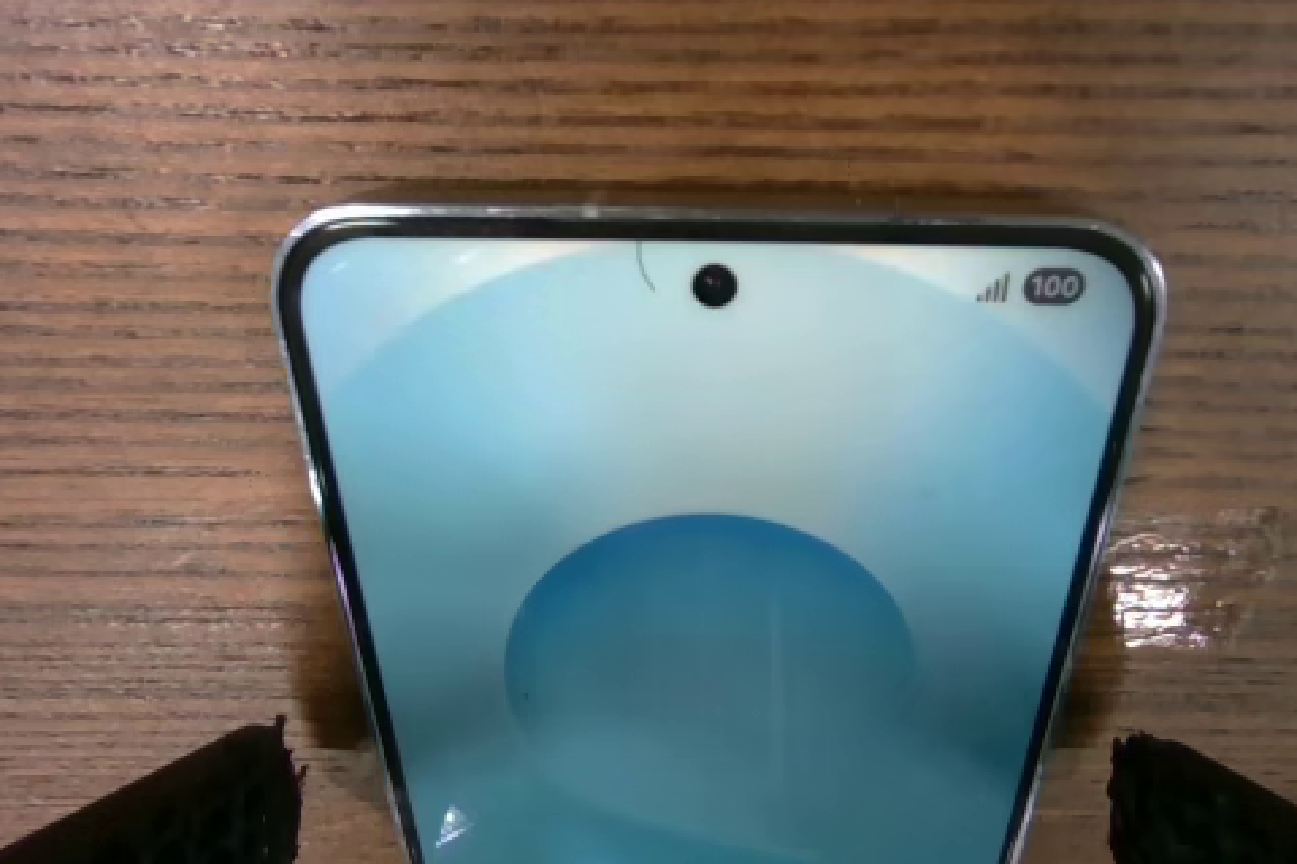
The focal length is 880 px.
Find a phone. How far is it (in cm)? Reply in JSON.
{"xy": [716, 442], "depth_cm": 7.6}
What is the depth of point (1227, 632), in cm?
9.8
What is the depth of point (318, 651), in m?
0.097
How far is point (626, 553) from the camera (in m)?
0.082
